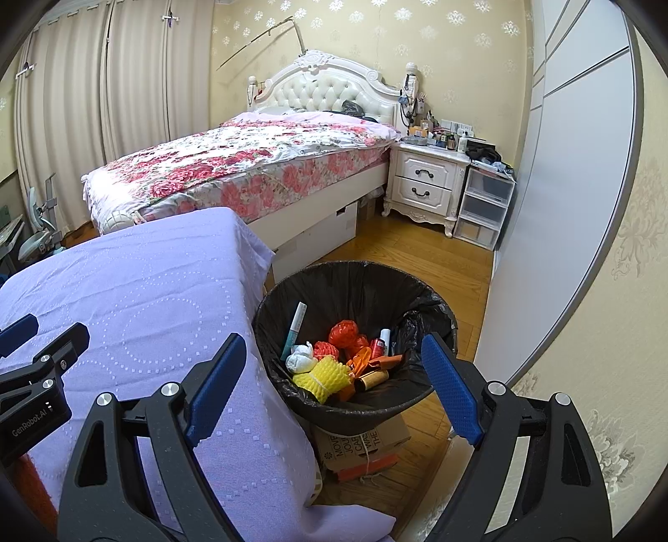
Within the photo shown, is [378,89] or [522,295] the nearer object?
[522,295]

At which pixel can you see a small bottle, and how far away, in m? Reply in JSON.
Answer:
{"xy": [384, 338], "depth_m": 0.434}

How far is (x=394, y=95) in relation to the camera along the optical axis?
1.64 meters

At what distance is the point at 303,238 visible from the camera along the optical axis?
48.12 inches

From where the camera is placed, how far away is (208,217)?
0.41 metres

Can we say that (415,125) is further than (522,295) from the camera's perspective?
Yes

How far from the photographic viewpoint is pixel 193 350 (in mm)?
195

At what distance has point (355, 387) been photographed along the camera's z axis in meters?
0.35

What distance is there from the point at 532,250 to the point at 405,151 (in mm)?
1172

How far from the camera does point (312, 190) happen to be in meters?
1.10

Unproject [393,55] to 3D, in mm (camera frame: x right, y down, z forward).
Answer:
(473, -1725, 1503)

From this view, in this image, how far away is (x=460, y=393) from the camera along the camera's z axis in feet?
0.23

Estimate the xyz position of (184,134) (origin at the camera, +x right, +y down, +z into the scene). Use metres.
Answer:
(-1.790, -1.608, 2.377)

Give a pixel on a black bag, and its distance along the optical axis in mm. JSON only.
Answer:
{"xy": [355, 287], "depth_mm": 443}

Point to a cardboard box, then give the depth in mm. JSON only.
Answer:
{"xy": [359, 446], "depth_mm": 407}

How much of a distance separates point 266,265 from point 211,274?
20.1cm

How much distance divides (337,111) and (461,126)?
1048mm

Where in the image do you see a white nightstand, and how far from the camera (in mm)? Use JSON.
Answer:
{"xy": [425, 183], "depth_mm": 1549}

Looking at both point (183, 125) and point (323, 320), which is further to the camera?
point (183, 125)

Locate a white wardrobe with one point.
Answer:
[563, 187]

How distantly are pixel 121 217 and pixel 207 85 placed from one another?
3020 millimetres

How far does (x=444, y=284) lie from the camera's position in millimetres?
1265

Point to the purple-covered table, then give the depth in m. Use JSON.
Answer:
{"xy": [146, 292], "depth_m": 0.251}
